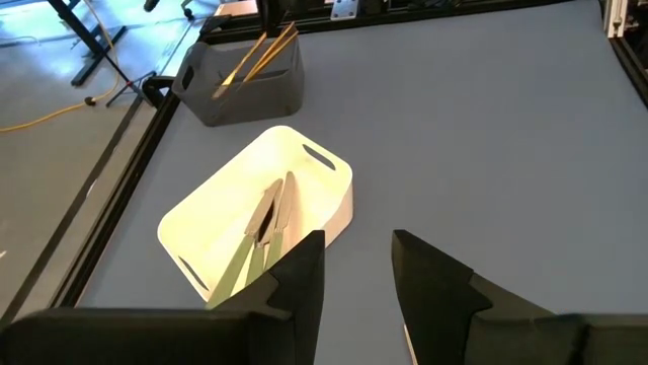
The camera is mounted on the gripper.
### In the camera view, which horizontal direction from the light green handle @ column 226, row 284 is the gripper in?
Right.

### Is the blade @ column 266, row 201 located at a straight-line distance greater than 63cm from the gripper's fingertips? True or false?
False.

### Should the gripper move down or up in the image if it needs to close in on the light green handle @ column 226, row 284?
Down.

